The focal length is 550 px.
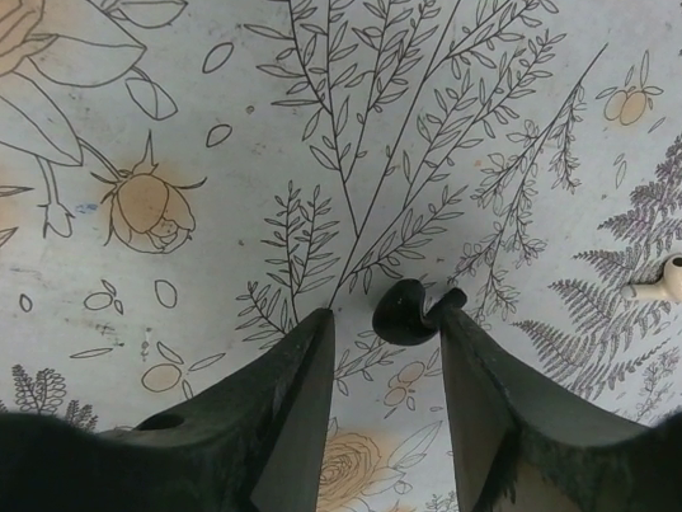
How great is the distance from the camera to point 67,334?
12.7 cm

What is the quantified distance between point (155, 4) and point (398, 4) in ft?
0.155

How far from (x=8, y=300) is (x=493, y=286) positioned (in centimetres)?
12.8

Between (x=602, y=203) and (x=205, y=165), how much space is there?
0.124 metres

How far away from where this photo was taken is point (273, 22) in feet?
0.350

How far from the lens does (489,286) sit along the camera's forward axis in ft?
0.558

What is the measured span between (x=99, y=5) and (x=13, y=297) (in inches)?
2.41

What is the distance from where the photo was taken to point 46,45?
96 mm

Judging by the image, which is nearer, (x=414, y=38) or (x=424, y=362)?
(x=414, y=38)

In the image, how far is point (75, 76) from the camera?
10.0cm

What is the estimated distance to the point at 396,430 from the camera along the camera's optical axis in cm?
19.2

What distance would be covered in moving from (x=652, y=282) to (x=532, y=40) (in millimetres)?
124

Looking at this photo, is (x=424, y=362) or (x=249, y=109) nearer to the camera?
(x=249, y=109)

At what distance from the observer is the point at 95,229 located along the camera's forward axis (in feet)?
0.381

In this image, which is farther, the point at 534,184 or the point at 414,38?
the point at 534,184

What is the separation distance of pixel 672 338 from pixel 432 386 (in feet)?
0.421

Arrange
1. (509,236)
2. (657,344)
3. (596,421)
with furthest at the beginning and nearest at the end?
(657,344) > (509,236) > (596,421)

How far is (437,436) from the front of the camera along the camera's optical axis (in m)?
0.204

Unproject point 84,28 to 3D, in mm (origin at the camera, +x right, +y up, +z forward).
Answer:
(-44, 39, 97)

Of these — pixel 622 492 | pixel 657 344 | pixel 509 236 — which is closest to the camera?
pixel 622 492

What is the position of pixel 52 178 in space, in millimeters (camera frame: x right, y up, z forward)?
(-54, 15, 108)

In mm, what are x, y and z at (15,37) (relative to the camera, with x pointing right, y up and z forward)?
(-53, 36, 94)

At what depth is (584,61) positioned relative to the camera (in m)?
0.138
